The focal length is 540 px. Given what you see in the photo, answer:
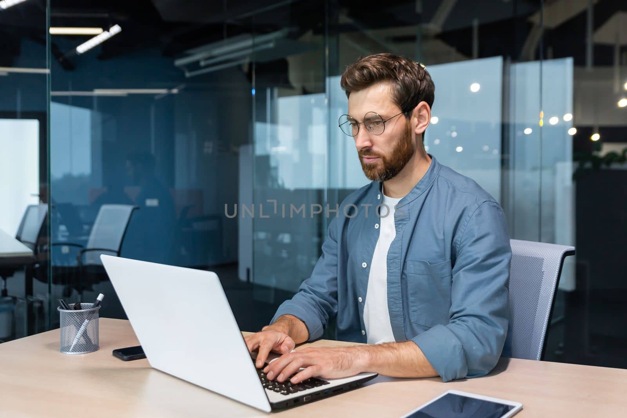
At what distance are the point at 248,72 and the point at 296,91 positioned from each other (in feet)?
1.42

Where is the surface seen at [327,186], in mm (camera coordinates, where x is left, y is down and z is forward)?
(-115, -184, 4418)

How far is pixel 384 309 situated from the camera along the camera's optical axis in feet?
5.55

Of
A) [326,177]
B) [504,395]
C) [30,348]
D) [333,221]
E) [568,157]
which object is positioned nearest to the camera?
[504,395]

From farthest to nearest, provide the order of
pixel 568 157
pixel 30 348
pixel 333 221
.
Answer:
pixel 568 157, pixel 333 221, pixel 30 348

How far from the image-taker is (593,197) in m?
3.74

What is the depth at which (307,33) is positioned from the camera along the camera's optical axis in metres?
4.45

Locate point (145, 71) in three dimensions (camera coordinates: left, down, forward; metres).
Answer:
(1.34, -1.09, 4.27)

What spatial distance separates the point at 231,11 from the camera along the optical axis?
4.47m

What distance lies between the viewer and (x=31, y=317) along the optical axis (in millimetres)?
3127

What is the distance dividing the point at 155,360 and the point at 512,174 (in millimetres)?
3223

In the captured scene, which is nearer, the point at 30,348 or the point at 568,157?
the point at 30,348

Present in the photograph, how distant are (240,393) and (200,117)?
3.63 m

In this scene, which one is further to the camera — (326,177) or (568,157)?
(326,177)

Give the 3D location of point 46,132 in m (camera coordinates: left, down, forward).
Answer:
(1.58, -0.45, 3.17)

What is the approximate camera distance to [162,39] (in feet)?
14.4

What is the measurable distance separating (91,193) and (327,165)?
1842mm

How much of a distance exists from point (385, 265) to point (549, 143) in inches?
102

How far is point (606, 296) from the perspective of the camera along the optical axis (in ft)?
12.2

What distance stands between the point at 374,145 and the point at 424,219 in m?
0.27

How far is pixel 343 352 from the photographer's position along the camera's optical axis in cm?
120

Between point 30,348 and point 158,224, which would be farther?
point 158,224

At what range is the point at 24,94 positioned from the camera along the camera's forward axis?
3.04m
